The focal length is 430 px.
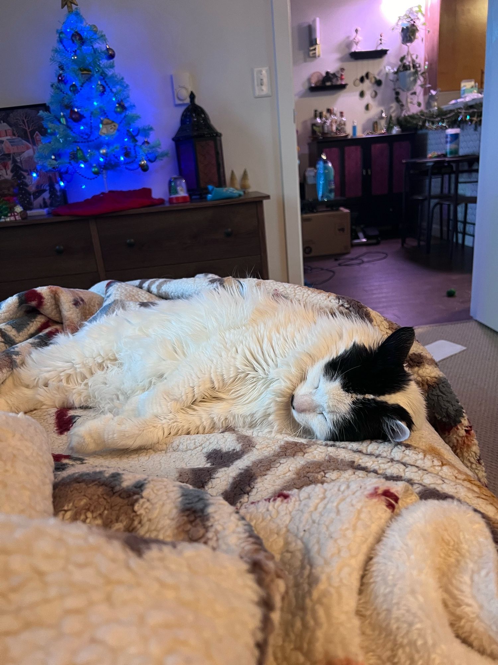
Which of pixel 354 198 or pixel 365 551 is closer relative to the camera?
pixel 365 551

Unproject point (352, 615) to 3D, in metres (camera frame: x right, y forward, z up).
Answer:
(0.10, 0.43, -0.29)

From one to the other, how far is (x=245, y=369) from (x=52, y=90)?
8.16 feet

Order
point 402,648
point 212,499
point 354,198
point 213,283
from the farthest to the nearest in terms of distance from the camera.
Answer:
point 354,198 > point 213,283 > point 212,499 > point 402,648

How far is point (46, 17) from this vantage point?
2.56 meters

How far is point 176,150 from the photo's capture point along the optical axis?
2834mm

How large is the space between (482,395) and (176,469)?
66.4 inches

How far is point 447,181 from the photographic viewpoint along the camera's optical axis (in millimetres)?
5211

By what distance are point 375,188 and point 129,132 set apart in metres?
4.17

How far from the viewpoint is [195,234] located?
8.26 feet

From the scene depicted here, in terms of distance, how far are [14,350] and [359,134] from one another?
5.86 meters

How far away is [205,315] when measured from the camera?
1.22 meters

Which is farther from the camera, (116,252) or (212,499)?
(116,252)

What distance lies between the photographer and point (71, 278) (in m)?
2.52

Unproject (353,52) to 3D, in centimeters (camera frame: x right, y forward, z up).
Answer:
(135, 550, 360)

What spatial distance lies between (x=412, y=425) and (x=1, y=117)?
302 centimetres

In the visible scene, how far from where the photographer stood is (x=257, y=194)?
262cm

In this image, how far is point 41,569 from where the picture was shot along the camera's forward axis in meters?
0.31

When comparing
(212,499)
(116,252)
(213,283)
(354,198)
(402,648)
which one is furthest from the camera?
(354,198)

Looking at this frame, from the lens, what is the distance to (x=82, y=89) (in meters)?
2.39

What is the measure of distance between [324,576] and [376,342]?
28.5 inches

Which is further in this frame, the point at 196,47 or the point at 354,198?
the point at 354,198

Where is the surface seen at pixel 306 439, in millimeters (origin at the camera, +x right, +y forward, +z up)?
(130, 965, -241)
